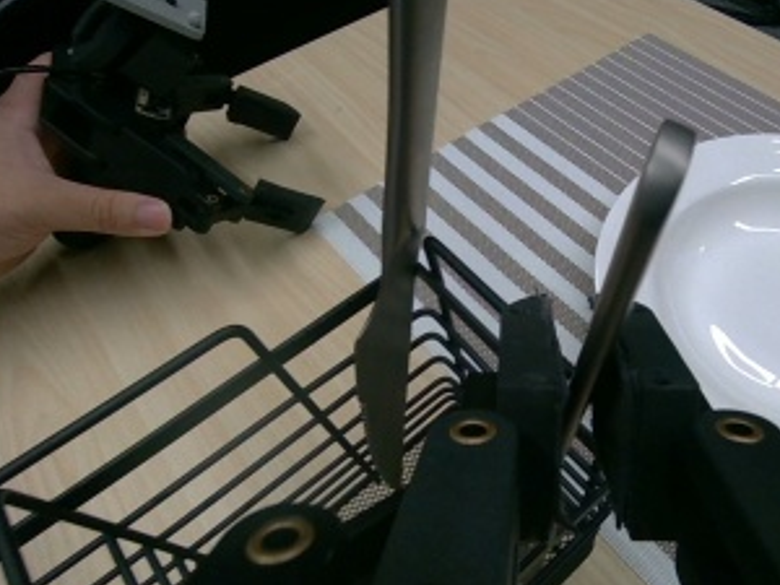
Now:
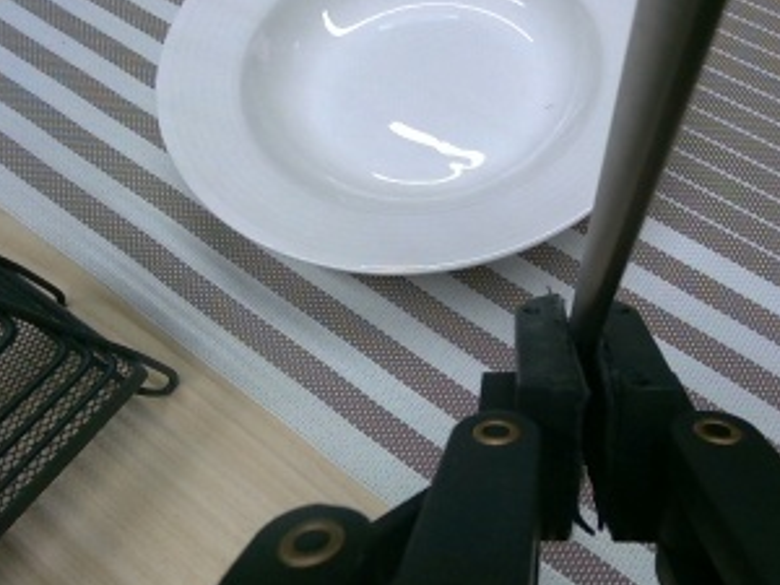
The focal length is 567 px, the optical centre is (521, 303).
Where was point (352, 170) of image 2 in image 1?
[734, 377]
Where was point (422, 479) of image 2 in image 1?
out of view
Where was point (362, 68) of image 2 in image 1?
[733, 282]
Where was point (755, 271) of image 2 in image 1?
out of view
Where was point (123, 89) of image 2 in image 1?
[518, 255]
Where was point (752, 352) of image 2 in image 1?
out of view
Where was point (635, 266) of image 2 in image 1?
out of view
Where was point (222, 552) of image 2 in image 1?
out of view
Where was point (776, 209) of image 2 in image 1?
out of view
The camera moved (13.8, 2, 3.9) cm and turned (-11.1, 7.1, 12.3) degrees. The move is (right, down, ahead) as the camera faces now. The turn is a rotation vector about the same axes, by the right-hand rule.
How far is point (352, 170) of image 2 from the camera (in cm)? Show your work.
Same point in image 1: (734, 377)
Lens distortion: small
Without the rotation = (734, 377) rotated by (11.1, -7.1, -12.3) degrees = (656, 229)
Shift in x = 656 − 352 = 304 px
Pixels from centre = 656 − 521 = 135 px
Depth = (focal length × move right − pixels from centre × move ahead) ÷ shift = (567 × 13.8 − 135 × 3.9) ÷ 304 = (7824.6 − 526.5) ÷ 304 = 7298.1 ÷ 304 = 24.0 cm
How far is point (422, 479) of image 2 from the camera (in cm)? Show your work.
Same point in image 1: out of view, so can't triangulate
Estimated depth ≈ 19.8 cm
